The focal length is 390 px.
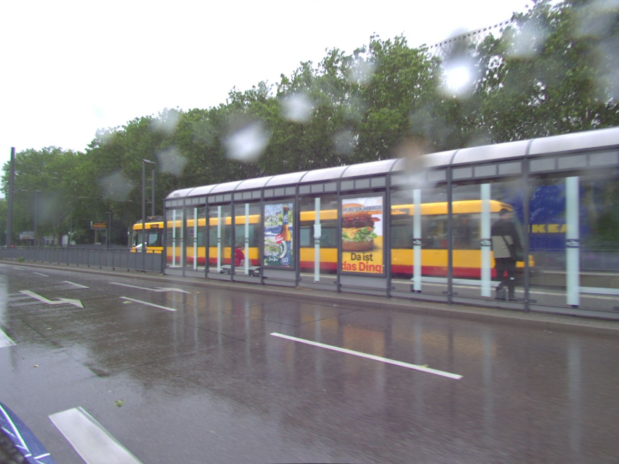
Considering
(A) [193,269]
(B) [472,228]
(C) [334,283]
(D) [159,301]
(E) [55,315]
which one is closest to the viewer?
(E) [55,315]

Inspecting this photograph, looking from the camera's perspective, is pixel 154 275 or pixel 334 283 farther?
pixel 154 275

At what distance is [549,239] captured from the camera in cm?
653

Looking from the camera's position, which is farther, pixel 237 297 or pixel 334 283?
pixel 237 297

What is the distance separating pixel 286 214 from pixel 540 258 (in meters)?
6.16

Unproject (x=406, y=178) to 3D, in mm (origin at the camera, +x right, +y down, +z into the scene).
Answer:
(2095, -1126, 8257)

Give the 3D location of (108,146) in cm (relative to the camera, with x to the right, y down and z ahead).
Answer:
(-2511, -1038, 4884)

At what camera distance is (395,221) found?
8464 millimetres

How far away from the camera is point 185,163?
4181 cm

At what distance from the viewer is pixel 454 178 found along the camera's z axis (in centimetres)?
756

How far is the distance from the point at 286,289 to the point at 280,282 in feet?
0.98

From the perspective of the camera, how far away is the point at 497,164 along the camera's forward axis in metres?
7.04

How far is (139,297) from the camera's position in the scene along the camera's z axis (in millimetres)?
15669

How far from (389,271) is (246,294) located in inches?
162

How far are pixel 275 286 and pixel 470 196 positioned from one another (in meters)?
7.98

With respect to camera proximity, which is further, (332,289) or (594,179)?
(332,289)

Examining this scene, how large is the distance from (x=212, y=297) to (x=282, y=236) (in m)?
3.69

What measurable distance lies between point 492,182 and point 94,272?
16818 millimetres

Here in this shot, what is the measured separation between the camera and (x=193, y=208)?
1568cm

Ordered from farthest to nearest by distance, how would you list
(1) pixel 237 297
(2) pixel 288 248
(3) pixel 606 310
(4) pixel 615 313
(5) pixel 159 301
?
(5) pixel 159 301
(1) pixel 237 297
(2) pixel 288 248
(3) pixel 606 310
(4) pixel 615 313

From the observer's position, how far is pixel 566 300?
7754mm

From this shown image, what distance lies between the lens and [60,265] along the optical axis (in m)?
23.0

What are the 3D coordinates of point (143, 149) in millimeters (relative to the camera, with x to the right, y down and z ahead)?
(-20191, -9748, 47317)
